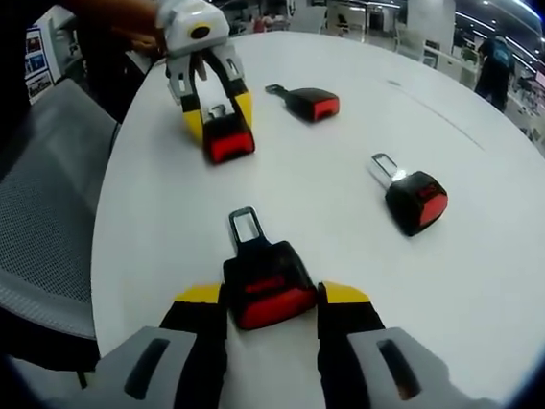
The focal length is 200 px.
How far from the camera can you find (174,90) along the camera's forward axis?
200 mm

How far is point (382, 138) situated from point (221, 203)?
0.21 m

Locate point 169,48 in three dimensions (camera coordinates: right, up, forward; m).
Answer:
(-0.113, 0.172, 0.152)

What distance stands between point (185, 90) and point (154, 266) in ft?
0.66

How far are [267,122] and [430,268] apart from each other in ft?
0.84

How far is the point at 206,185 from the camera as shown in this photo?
0.650ft

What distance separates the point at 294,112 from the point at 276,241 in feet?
0.66

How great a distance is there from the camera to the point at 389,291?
11.8 cm

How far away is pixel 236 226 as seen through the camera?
164 millimetres

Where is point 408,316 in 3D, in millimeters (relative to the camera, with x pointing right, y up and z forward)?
(96, -79, 103)

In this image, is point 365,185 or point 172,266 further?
point 365,185

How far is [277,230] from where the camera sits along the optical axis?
0.16 metres

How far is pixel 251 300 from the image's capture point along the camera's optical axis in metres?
0.10

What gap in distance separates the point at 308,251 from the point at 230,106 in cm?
27.8

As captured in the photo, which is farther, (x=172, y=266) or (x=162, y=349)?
(x=172, y=266)

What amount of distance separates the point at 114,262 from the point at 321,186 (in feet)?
0.71

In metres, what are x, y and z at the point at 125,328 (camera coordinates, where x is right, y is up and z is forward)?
(-0.120, -0.105, 0.110)

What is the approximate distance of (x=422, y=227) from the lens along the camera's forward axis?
133mm

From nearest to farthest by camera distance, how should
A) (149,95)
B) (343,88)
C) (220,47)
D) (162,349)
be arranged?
(162,349) → (220,47) → (343,88) → (149,95)

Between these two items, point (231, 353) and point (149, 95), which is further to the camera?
point (149, 95)

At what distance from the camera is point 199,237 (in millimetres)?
162

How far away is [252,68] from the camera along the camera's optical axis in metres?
0.47

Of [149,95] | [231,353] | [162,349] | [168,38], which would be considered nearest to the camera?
[162,349]
